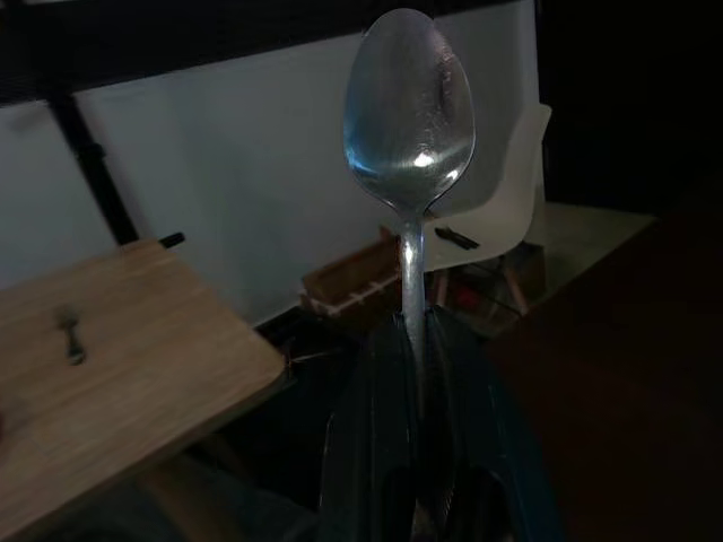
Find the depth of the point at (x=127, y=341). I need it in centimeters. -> 48.5 cm
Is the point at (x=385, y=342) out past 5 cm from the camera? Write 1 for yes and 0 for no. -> 1
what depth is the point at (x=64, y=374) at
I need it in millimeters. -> 454 mm
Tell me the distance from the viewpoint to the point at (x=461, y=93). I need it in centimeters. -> 12.8 cm
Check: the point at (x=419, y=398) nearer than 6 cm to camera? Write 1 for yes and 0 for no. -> 0
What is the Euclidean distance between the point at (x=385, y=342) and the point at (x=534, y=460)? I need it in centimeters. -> 3.4 cm
